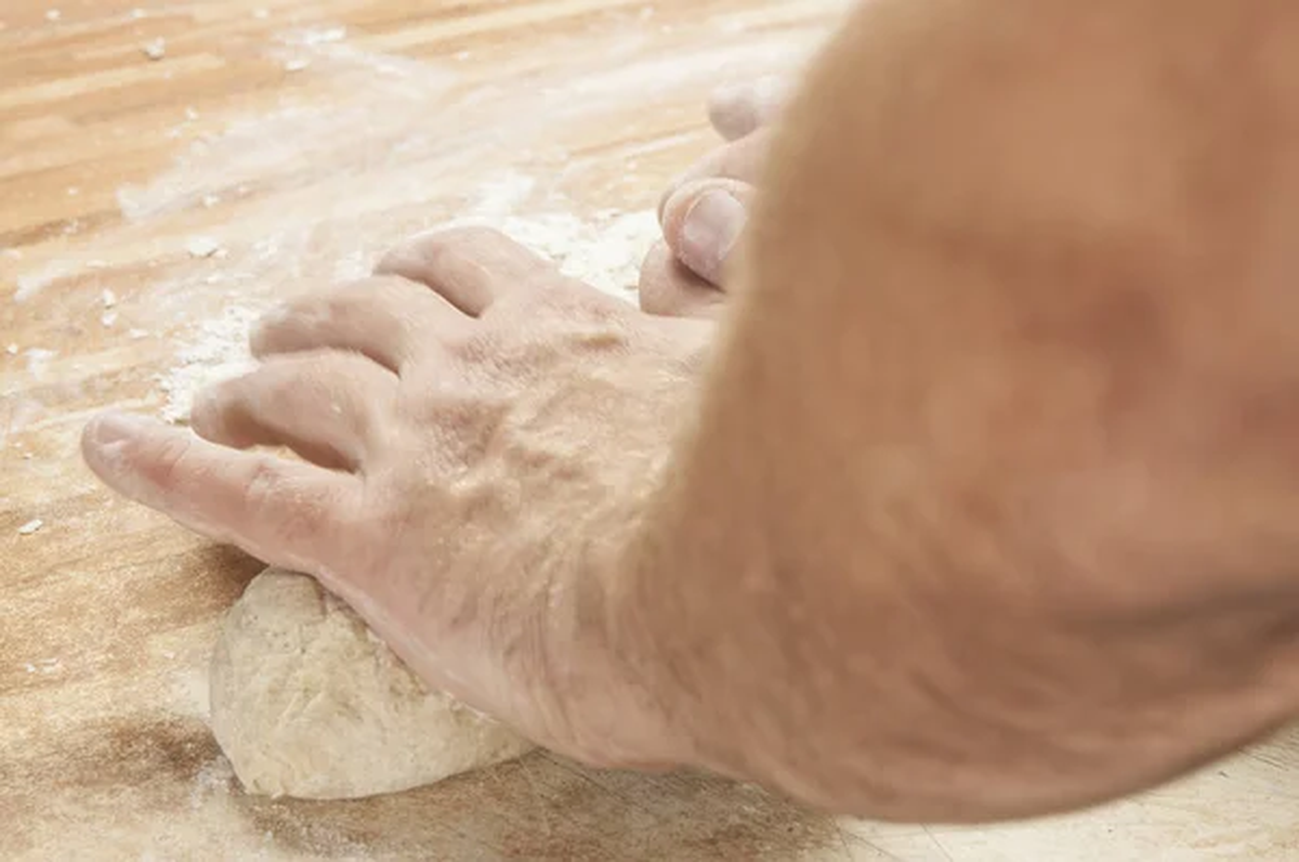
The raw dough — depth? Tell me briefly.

From where the picture was taken, the raw dough is about 57.3 cm away.

